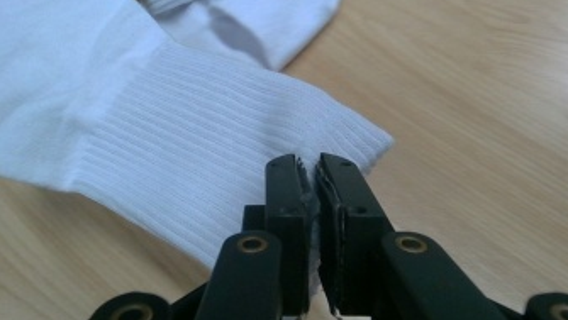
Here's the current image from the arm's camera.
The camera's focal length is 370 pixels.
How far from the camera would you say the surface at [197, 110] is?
Around 125 mm

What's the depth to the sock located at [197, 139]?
Around 117 mm

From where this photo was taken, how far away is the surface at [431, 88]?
Around 195 mm

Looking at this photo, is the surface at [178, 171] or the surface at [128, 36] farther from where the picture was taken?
The surface at [128, 36]

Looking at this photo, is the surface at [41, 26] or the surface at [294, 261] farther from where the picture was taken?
The surface at [41, 26]

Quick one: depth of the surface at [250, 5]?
Around 213 mm

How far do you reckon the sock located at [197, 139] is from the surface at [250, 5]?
Around 127 mm

